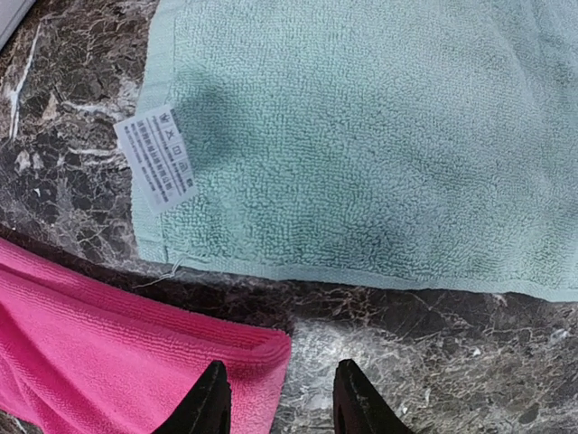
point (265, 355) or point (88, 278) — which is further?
point (88, 278)

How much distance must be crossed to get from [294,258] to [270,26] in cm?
8.9

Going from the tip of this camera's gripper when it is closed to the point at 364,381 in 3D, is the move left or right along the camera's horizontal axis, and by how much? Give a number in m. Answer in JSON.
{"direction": "right", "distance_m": 0.023}

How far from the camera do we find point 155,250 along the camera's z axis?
0.121 metres

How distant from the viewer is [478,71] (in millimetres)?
96

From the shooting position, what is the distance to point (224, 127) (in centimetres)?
11.2

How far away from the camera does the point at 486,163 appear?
101 mm

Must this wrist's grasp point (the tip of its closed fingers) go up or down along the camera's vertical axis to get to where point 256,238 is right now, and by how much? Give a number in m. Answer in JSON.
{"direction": "up", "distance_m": 0.044}

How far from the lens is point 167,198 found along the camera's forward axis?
86 millimetres

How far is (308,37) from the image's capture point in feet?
0.335

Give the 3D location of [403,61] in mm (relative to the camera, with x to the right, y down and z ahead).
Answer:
(46, -58, 99)

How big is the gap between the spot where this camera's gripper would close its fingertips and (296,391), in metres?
0.045

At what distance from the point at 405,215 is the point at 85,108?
5.85 inches

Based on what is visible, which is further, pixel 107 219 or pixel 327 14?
pixel 107 219

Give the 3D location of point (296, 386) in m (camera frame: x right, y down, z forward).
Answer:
(0.007, 0.077, 0.128)

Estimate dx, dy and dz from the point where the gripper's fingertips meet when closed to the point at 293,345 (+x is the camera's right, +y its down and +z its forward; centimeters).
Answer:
(0.5, 0.3, 3.1)

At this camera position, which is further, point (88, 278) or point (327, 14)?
point (88, 278)

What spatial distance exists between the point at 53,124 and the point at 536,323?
0.264 m

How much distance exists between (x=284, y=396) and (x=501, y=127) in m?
0.151

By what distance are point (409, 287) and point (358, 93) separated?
7.6 cm

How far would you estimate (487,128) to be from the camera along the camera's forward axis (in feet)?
0.325

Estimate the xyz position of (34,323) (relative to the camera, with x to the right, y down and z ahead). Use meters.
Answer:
(-0.134, 0.058, 0.125)

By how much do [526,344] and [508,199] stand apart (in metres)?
0.079

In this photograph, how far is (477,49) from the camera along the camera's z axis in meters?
0.094

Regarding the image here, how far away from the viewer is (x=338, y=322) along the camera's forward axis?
121mm
